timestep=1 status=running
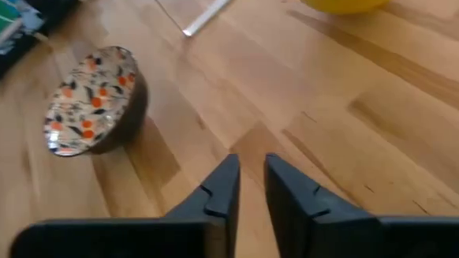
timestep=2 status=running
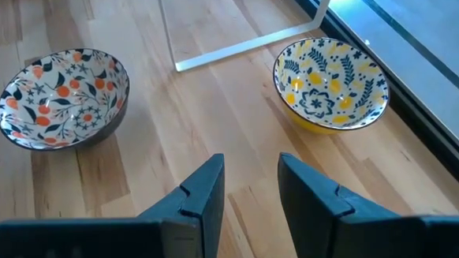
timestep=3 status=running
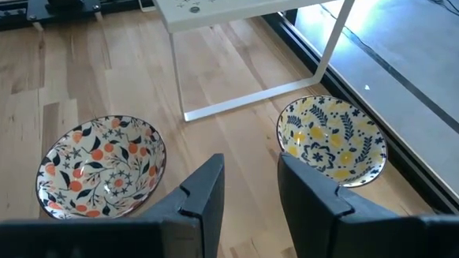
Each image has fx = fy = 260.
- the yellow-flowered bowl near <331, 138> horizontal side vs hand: Right.
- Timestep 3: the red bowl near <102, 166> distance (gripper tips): 9.6 in.
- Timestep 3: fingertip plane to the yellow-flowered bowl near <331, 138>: 8.0 in.
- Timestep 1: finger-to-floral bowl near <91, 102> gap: 10.1 in.
